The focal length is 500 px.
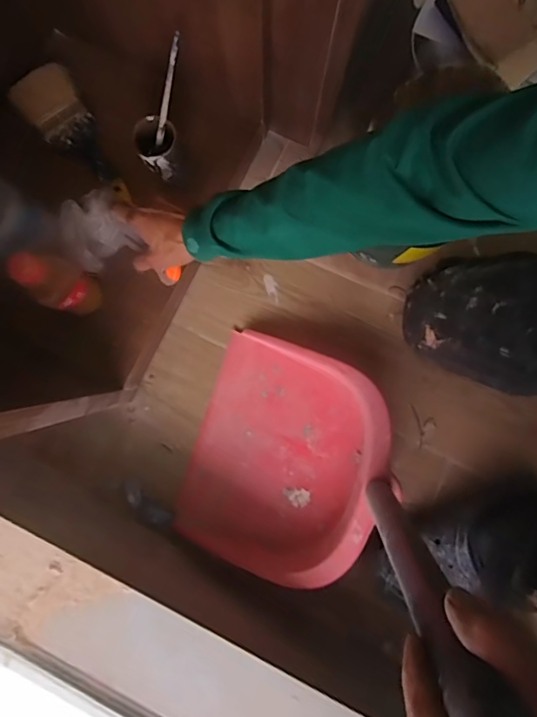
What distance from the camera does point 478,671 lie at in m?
0.223

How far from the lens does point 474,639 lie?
0.232 metres

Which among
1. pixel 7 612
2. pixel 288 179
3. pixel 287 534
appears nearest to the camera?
pixel 288 179

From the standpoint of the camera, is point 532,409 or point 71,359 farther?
point 532,409

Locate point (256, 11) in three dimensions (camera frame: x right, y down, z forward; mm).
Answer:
(-13, -350, 442)

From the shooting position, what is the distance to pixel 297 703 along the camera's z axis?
556mm

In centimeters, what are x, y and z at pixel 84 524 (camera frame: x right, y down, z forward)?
(-21.3, 18.1, 61.7)

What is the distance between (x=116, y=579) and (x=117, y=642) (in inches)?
2.15

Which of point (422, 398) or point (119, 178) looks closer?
point (119, 178)

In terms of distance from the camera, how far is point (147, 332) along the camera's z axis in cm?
63.6

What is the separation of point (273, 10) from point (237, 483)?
1.883 feet

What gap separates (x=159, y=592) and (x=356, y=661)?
24.3cm

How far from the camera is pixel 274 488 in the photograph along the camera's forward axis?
69.9 cm

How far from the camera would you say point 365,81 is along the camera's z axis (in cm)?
76.7

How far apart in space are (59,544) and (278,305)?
0.381 meters

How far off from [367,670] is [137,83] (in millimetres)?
768

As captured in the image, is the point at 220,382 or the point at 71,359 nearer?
the point at 71,359

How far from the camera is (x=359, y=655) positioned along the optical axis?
0.645m

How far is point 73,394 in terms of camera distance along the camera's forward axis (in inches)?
22.88

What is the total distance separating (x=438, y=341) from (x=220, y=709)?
1.431 ft

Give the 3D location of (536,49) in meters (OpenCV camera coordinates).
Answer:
(0.288, -0.334, 0.480)

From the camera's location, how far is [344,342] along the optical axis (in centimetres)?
70.6

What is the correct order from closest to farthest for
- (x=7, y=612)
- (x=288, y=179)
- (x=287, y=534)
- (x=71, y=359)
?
(x=288, y=179), (x=7, y=612), (x=71, y=359), (x=287, y=534)
